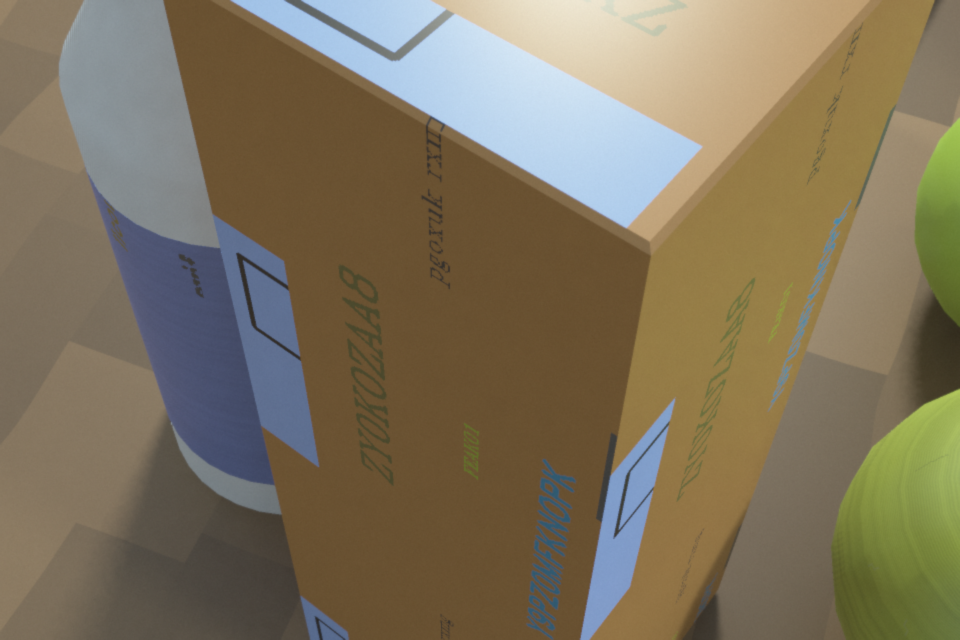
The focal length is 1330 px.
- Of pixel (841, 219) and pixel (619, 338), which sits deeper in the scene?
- pixel (841, 219)
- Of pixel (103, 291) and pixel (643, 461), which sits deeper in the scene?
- pixel (103, 291)
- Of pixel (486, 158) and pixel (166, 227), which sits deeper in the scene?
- pixel (166, 227)
